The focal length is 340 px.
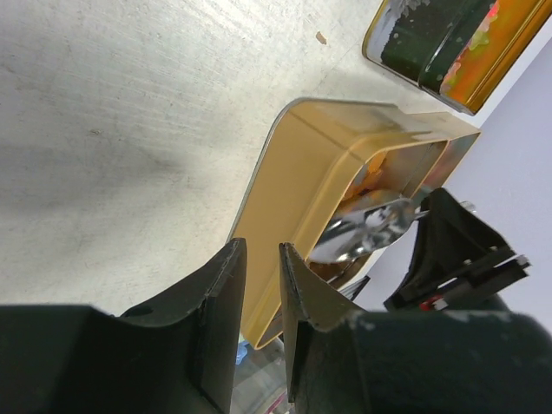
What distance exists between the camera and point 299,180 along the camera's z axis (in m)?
0.194

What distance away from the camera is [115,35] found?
10.7cm

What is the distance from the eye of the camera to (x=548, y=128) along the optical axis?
2.366ft

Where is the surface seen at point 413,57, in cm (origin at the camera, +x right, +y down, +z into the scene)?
(7.8, -8.5, 19.3)

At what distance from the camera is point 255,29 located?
0.145m

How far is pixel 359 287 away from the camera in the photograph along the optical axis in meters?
0.946

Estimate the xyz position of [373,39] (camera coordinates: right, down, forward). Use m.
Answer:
(0.059, -0.101, 0.206)

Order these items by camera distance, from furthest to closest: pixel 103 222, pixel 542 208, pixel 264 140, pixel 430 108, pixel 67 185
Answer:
pixel 542 208 → pixel 430 108 → pixel 264 140 → pixel 103 222 → pixel 67 185

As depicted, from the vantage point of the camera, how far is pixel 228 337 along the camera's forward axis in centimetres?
10.1

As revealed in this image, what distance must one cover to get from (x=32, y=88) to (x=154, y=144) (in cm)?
5.0

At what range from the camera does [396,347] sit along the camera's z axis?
1.21 inches

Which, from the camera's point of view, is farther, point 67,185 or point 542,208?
point 542,208

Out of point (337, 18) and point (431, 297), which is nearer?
point (337, 18)

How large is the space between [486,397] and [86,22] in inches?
4.88

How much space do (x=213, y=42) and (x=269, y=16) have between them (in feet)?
0.098

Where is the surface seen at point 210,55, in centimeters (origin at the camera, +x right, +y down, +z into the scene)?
(-2.6, -6.1, 13.8)

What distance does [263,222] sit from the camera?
0.719 feet

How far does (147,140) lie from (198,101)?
2.7 centimetres

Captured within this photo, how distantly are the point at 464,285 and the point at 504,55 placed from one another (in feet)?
0.678

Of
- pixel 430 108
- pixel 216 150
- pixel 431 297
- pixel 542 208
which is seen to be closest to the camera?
pixel 216 150

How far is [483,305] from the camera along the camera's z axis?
10.22 inches

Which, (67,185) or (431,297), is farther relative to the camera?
(431,297)

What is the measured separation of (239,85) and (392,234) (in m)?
0.222
